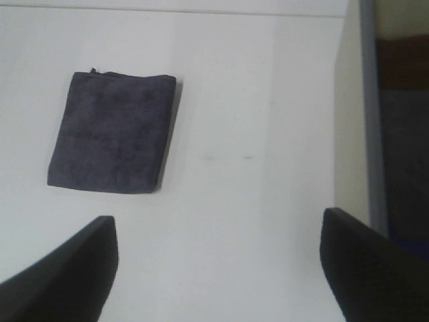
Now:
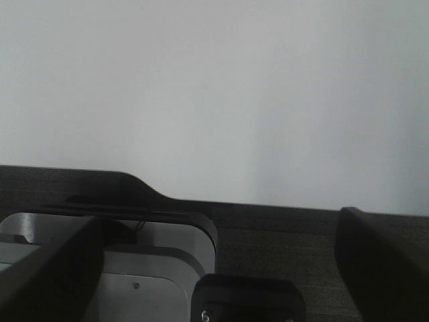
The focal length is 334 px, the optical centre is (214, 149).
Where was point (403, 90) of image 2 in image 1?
out of view
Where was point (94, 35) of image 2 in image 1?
[144, 294]
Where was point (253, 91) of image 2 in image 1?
out of view
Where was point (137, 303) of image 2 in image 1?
out of view
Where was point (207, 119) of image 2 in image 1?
out of view
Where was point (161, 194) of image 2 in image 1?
out of view
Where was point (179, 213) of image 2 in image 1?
out of view
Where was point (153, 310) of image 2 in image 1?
out of view
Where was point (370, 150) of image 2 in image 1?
out of view
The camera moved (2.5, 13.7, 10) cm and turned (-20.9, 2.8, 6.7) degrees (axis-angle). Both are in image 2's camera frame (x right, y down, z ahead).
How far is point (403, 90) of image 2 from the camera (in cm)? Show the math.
In image 1: out of view, so can't triangulate
Estimated depth ≈ 30.6 cm
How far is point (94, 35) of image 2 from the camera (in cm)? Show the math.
In image 1: (144, 294)
Lens distortion: small
With the camera's turn undone = (144, 294) rotated by (20.9, -2.8, -6.7) degrees = (143, 172)
Shift in y = 172 − 35 = 137 px
Pixels from centre = 172 − 149 = 23 px
Depth = (focal length × move down − pixels from centre × move ahead) ÷ shift = (334 × 13.7 − 23 × 10) ÷ 137 = (4575.8 − 230) ÷ 137 = 4345.8 ÷ 137 = 31.7 cm
